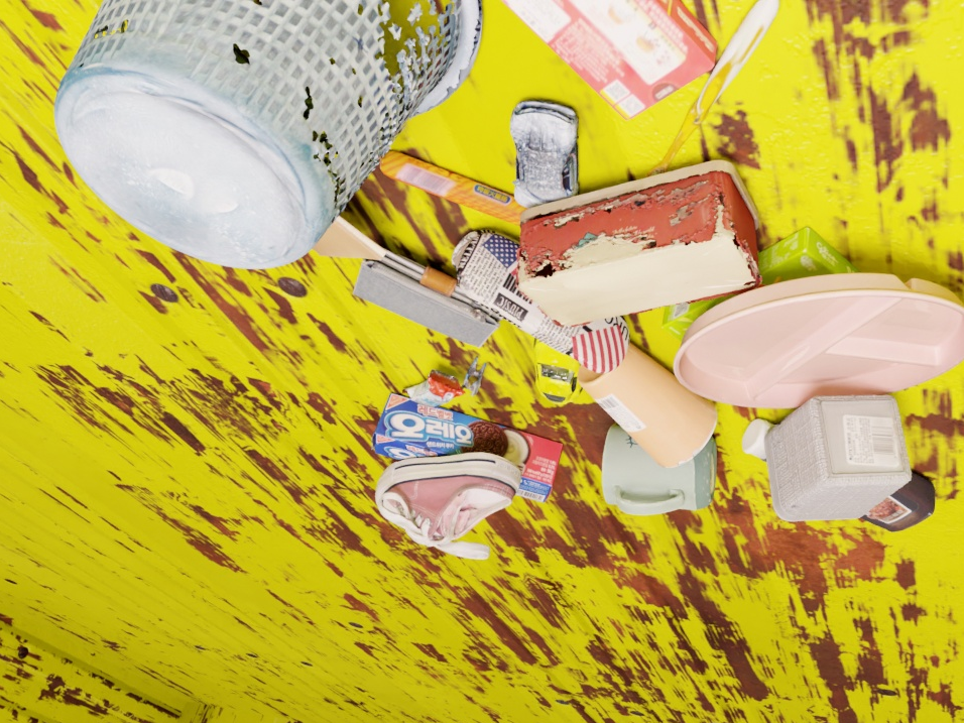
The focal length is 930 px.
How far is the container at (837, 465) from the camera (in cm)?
81.3
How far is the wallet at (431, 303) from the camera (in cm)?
82.8
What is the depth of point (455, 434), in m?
1.010
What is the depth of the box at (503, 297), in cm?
77.1
